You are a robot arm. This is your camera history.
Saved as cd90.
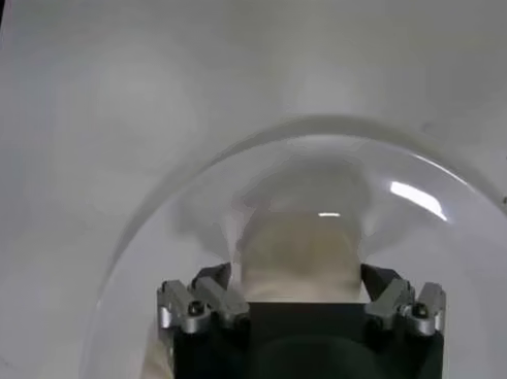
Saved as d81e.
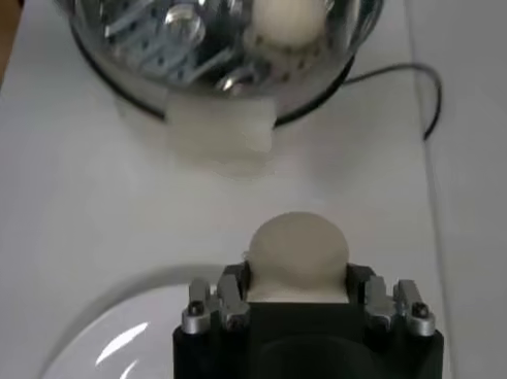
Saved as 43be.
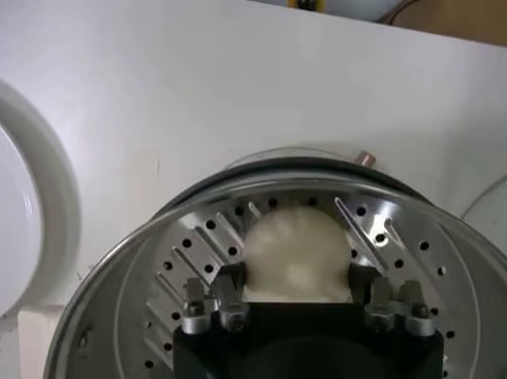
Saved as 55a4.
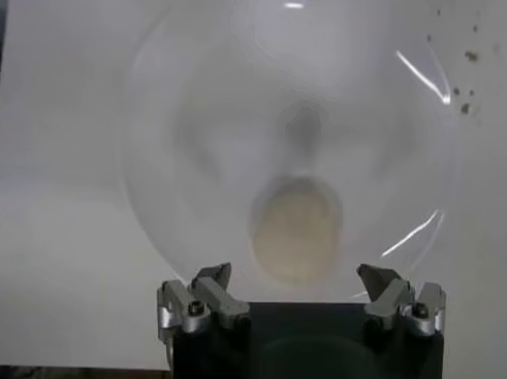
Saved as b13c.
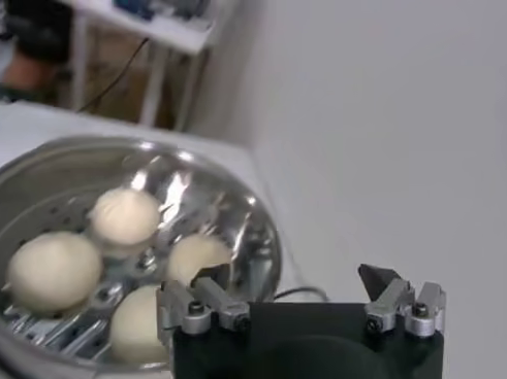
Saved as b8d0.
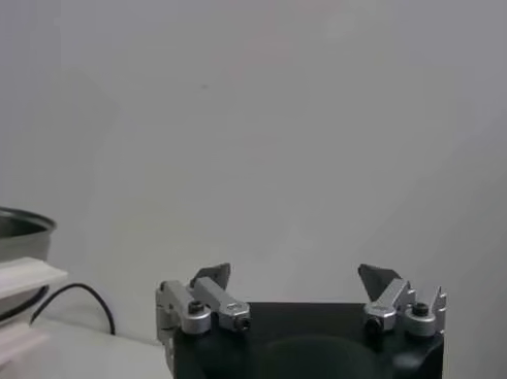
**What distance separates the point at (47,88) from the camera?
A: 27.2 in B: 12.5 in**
A

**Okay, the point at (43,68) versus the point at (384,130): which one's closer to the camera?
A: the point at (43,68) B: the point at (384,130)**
B

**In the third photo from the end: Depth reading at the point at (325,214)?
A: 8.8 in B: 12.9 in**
B

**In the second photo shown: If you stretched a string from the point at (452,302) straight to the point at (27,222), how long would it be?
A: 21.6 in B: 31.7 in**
A

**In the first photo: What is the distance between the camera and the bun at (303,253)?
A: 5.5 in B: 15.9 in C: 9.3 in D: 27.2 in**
C

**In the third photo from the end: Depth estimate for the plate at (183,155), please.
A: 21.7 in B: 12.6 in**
B

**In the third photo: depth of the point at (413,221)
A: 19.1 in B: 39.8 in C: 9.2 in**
C

